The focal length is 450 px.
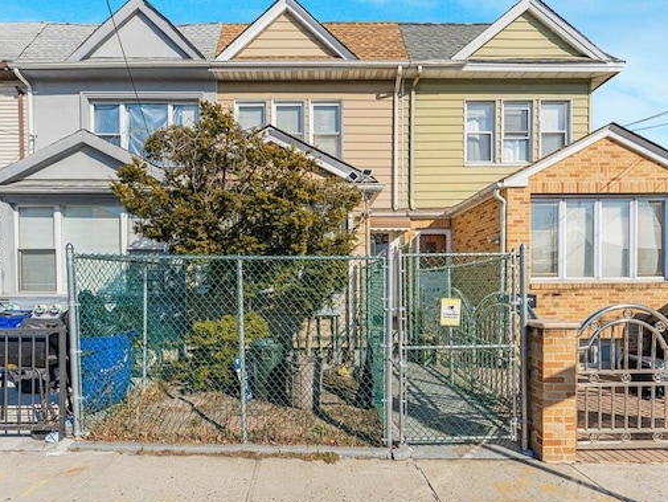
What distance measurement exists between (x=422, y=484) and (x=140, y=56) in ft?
35.2

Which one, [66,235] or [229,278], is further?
[66,235]

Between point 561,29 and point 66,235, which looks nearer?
point 66,235

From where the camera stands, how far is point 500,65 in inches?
420

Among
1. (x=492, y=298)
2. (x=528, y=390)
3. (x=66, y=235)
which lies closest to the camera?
(x=528, y=390)

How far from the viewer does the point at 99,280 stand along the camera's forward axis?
6.00 meters

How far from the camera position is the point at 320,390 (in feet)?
18.5

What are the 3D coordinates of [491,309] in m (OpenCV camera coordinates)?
(2.09, 0.78, 6.07)

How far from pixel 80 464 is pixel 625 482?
4.89 meters

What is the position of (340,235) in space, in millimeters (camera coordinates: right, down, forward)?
(89, -231, 6511)

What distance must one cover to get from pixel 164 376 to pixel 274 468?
264 centimetres

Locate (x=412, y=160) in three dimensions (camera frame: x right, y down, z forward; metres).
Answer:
(1.89, -2.19, 10.99)

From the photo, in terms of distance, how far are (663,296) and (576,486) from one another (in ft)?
21.1

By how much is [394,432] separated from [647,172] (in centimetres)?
728

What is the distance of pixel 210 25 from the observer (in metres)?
12.9

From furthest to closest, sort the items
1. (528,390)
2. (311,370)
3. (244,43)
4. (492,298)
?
(244,43), (492,298), (311,370), (528,390)

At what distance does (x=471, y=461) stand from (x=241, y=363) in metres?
2.43

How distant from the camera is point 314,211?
21.1ft

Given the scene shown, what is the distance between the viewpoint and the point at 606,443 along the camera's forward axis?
14.9ft

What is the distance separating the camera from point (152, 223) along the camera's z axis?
19.9 feet

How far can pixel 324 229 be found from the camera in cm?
631

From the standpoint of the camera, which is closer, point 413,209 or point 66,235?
point 66,235

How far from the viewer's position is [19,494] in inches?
140
